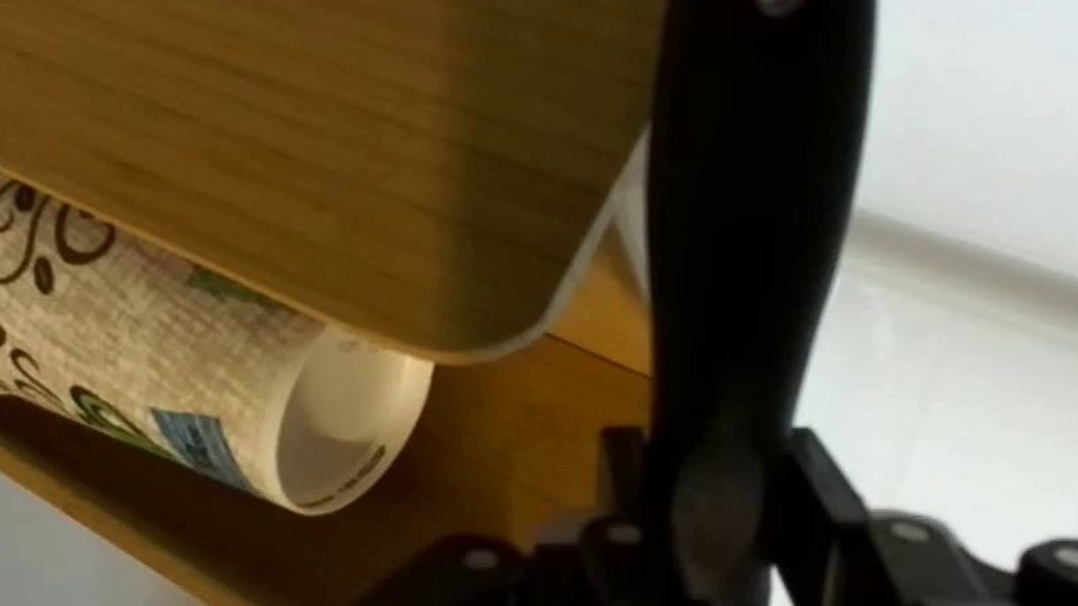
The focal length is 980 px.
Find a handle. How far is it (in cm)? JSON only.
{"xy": [760, 74], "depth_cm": 12.1}
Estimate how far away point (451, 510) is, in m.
0.269
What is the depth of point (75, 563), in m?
1.074
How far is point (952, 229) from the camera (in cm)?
84.0
